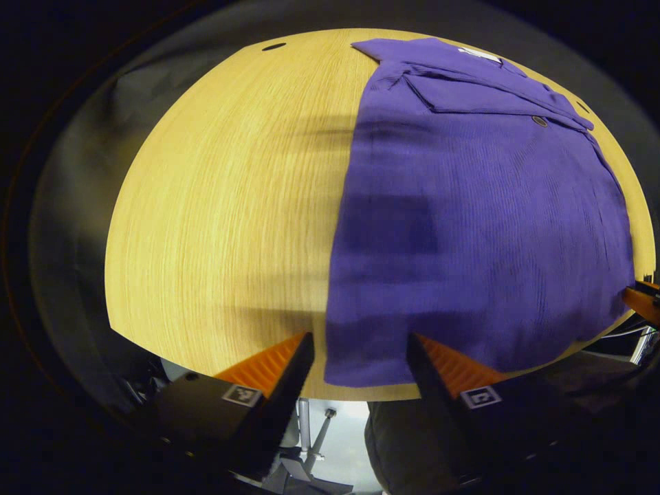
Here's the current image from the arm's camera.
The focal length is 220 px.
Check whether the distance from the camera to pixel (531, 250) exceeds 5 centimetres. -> yes
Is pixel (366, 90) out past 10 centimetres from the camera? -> yes
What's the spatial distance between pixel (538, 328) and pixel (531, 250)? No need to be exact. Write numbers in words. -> seven centimetres
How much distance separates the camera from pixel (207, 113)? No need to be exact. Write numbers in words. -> twenty-one centimetres
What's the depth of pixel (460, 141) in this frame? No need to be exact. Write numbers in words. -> fifteen centimetres
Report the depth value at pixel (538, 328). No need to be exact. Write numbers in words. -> ten centimetres
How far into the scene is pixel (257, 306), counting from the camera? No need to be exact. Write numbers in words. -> fifteen centimetres
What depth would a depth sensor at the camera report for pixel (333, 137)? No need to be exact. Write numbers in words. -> seventeen centimetres
